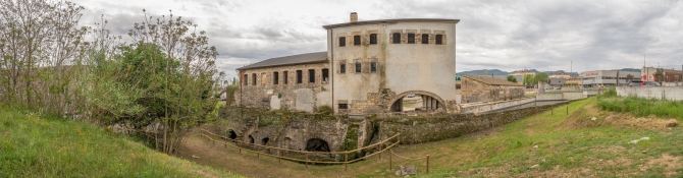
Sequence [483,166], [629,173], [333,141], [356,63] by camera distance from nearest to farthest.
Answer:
[629,173], [483,166], [333,141], [356,63]

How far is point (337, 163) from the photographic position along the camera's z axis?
55.5 feet

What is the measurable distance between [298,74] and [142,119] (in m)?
12.4

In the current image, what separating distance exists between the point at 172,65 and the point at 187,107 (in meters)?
2.15

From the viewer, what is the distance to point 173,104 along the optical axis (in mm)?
16641

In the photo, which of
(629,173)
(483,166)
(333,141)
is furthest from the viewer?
(333,141)

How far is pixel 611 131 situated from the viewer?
1252 centimetres

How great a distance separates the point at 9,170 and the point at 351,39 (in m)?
19.9

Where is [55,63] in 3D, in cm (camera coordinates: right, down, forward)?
(-1080, -96, 1334)

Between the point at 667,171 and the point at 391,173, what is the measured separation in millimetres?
8478

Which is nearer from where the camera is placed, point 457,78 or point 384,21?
point 384,21

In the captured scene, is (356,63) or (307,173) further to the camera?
(356,63)

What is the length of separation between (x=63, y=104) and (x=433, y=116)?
1644 centimetres

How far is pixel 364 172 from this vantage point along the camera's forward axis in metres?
15.0

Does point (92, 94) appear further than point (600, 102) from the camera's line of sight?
No

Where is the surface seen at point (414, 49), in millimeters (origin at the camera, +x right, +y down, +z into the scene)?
(4776, -2605, 23141)

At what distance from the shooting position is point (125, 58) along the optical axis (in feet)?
53.1

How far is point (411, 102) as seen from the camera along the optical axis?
52.0 meters

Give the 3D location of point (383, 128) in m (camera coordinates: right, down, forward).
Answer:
(2.21, 2.07, 18.42)

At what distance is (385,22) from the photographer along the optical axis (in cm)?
2327

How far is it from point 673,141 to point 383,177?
28.6ft

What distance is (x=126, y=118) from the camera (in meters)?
16.9

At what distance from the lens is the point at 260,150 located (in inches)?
905
